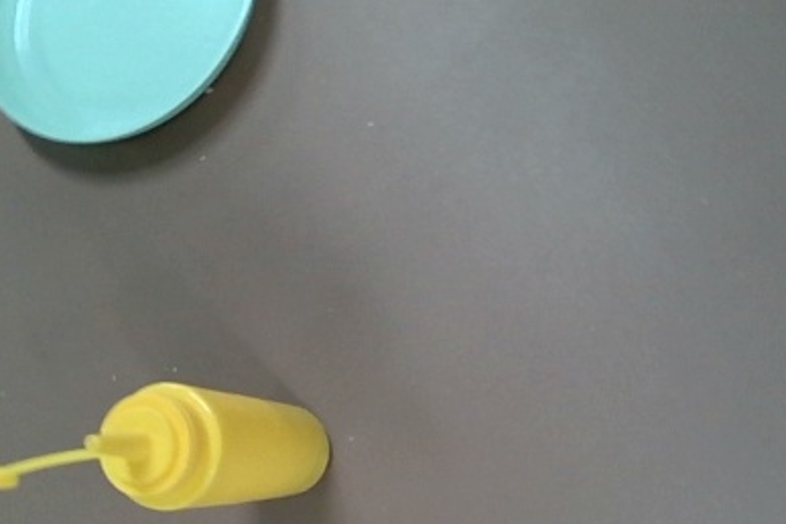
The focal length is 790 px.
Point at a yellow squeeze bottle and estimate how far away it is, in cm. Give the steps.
Pixel: (179, 445)
Opposite edges: (149, 507), (163, 384)
Size in pixels = √((163 - 149)² + (507 - 384)²) = 124 px
Actual size ≈ 4.7 cm
Distance from the camera = focal length × actual size / size in pixels = 790 × 4.7 / 124 = 29.9 cm
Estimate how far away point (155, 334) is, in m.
0.459
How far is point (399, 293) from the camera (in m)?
0.420
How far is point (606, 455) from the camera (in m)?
0.380
